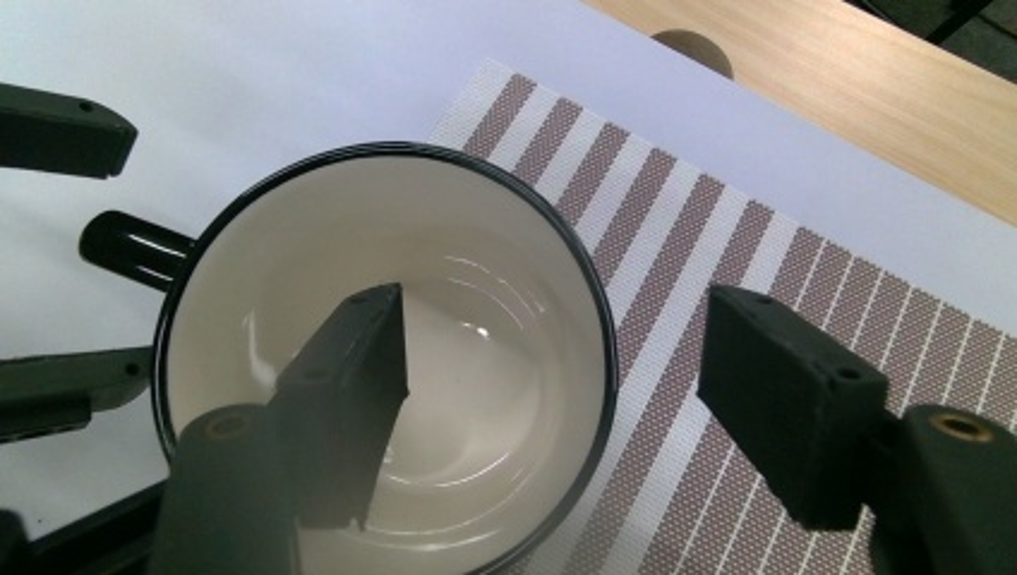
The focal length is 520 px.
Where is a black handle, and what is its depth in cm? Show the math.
Location: (128, 245)
Endpoints: (124, 273), (144, 222)
Apparent size = sqrt((144 - 124)**2 + (273 - 222)**2) = 55 px
Actual size ~ 1.3 cm
Depth = focal length * actual size / apparent size = 520 * 1.3 / 55 = 12.3 cm
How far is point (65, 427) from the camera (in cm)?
11.9
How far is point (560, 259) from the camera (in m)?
0.114
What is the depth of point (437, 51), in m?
0.231
